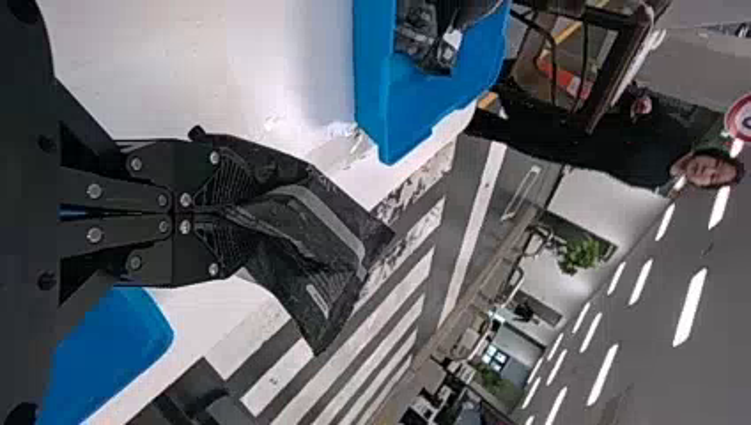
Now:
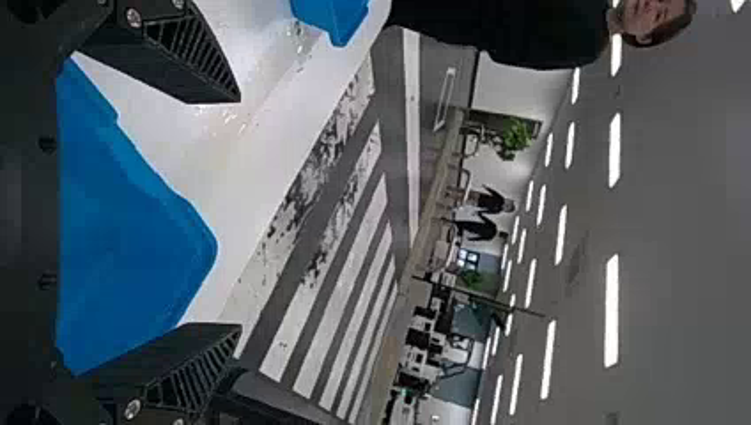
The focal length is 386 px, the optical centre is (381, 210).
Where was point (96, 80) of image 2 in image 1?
hidden
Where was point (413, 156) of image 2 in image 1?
[471, 238]
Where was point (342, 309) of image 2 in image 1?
[346, 364]
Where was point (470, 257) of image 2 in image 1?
[498, 356]
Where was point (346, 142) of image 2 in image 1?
[406, 208]
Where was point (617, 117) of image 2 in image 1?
[702, 273]
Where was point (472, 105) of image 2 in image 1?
[548, 206]
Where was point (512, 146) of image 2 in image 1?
[577, 261]
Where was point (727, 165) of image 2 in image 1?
out of view
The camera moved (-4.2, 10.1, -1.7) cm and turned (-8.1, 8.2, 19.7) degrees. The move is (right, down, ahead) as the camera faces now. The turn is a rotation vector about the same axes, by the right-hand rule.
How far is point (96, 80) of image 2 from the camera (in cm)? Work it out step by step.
Match in image 1: hidden, so can't triangulate
Depth by eye: about 29.2 cm
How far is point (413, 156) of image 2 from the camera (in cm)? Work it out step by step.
Match in image 1: (471, 238)
Lens distortion: small
Corrected for the turn = (471, 238) rotated by (8.1, -8.2, -19.7) degrees = (410, 162)
Parallax in y = 162 - 156 = 6 px, too small to triangulate
Depth by eye: about 542.6 cm
